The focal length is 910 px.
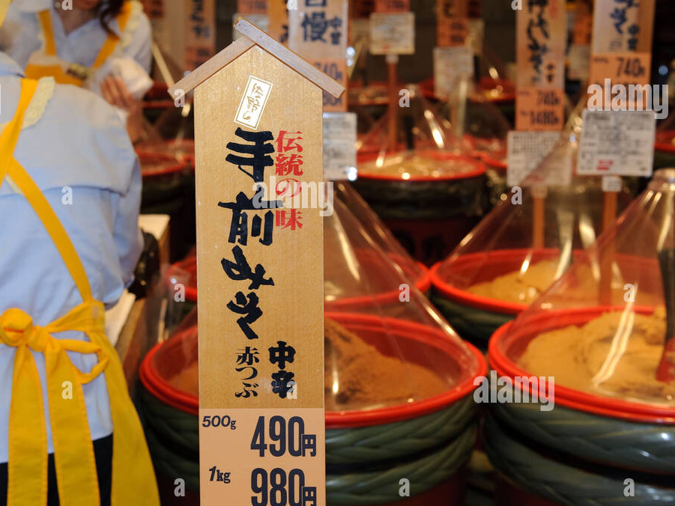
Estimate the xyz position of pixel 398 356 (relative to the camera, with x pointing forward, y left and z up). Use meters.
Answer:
(2.40, -0.16, -0.27)

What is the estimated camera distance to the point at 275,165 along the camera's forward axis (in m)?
1.35

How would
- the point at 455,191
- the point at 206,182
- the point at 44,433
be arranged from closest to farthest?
the point at 206,182
the point at 44,433
the point at 455,191

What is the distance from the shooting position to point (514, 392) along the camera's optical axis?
218 cm

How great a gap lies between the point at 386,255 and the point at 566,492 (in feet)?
3.03

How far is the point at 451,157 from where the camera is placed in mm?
4774

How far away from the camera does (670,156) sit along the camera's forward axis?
5.16 meters

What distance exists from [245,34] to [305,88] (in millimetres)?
118

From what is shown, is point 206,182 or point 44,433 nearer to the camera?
point 206,182

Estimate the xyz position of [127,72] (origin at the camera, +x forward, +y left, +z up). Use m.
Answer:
(3.35, 0.78, 0.67)

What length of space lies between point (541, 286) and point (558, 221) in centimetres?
38

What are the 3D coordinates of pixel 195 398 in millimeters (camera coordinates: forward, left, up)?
(2042, 318, -327)

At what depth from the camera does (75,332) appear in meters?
1.91

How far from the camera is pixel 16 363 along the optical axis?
1801mm

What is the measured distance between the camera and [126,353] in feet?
8.05

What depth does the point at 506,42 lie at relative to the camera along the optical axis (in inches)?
358

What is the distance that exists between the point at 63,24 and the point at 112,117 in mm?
1589

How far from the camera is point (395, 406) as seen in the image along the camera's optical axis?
2027 mm

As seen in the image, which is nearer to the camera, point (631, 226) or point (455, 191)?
point (631, 226)

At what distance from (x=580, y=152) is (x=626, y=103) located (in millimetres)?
342

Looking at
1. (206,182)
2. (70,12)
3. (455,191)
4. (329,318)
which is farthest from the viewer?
(455,191)

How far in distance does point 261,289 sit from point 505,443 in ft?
3.46

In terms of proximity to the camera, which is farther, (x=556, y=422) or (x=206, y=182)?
(x=556, y=422)
